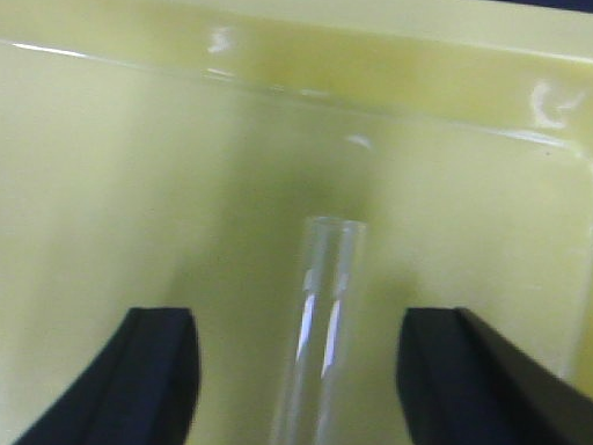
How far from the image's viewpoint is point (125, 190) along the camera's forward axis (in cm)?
18.7

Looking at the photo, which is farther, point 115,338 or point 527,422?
point 115,338

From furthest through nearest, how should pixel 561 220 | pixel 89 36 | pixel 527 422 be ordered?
pixel 89 36 > pixel 561 220 > pixel 527 422

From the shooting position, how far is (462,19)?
15.2 centimetres

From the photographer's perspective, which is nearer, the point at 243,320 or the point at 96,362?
the point at 96,362

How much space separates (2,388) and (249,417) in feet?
0.24

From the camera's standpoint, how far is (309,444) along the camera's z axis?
162 mm

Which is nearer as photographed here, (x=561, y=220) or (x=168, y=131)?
(x=561, y=220)

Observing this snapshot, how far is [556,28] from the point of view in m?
0.15

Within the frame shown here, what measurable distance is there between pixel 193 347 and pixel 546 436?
63 mm

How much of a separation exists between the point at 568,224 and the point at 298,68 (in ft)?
0.30

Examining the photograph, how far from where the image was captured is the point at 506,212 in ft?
0.56

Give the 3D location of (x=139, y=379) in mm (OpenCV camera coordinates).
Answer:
(-24, 24, 88)

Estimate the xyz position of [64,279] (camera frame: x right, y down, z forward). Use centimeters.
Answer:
(-7.3, 1.8, 18.2)

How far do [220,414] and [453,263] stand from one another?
0.265 ft

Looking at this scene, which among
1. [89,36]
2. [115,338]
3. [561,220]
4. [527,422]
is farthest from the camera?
[89,36]

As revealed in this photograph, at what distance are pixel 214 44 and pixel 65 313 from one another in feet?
0.31

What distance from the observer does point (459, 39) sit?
0.15 m

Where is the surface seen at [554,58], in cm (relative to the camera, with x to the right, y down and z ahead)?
(6.6, -4.2, 14.7)

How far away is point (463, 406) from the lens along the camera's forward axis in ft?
0.28

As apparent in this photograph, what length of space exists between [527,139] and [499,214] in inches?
0.96

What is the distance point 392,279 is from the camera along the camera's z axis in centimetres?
17.1

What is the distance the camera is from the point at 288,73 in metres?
0.18
